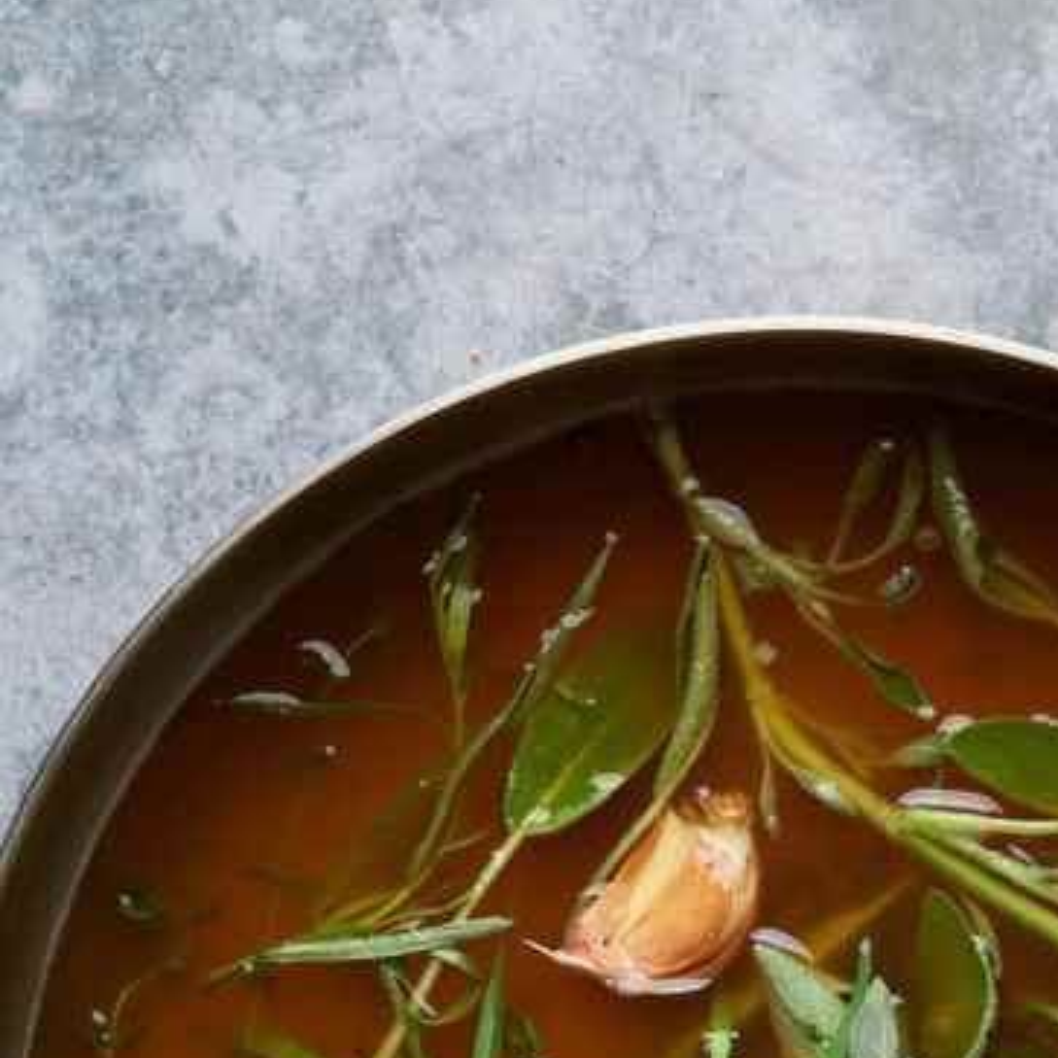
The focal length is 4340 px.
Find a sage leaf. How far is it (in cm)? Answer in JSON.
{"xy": [686, 700], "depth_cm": 61.9}
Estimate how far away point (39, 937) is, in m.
0.62
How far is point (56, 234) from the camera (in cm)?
65.8
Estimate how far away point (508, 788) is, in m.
0.62
